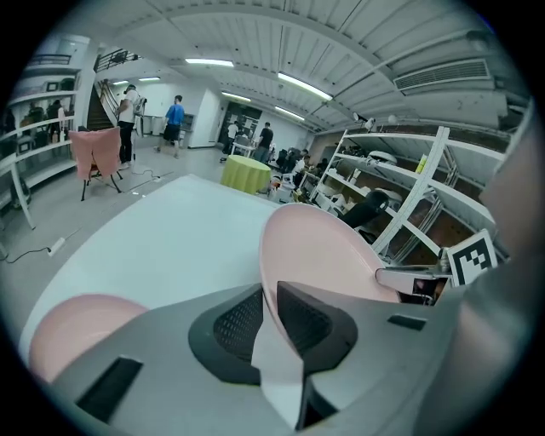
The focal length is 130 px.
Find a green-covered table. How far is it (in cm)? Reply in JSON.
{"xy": [245, 173], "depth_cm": 147.4}
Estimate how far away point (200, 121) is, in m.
3.937
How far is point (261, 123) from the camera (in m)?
5.061
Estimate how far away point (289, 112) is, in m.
4.218
